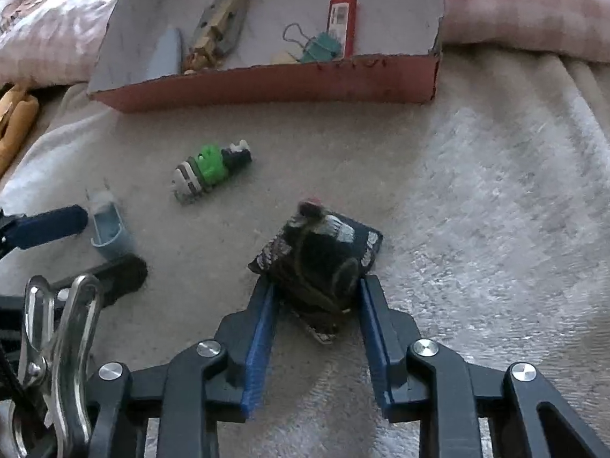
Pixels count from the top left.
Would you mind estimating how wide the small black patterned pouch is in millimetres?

34

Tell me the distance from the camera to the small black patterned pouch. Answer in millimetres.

106

